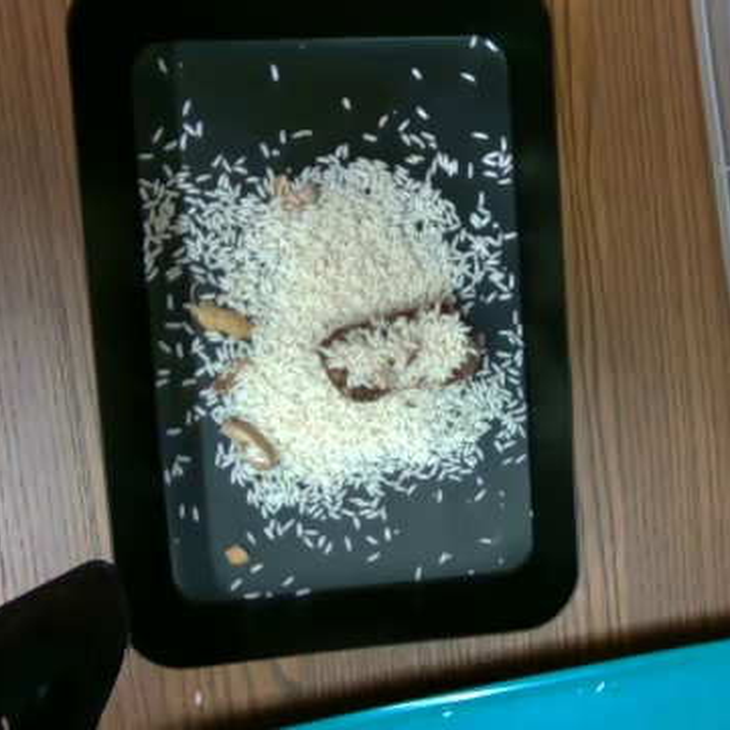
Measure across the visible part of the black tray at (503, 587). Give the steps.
Real span ≈ 20.8 cm
Opposite edges: (97, 334), (562, 310)
Span in the image = √((562 - 97)² + (334 - 310)²) = 466 px
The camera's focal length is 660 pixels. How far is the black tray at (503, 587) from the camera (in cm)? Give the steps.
Distance from the camera = focal length × real span / span in the image = 660 × 20.8 / 466 = 29.5 cm
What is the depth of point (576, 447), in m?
0.316
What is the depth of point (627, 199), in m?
0.314
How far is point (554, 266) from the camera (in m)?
0.309
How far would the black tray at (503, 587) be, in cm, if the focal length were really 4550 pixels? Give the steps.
Distance from the camera = focal length × real span / span in the image = 4550 × 20.8 / 466 = 203.1 cm
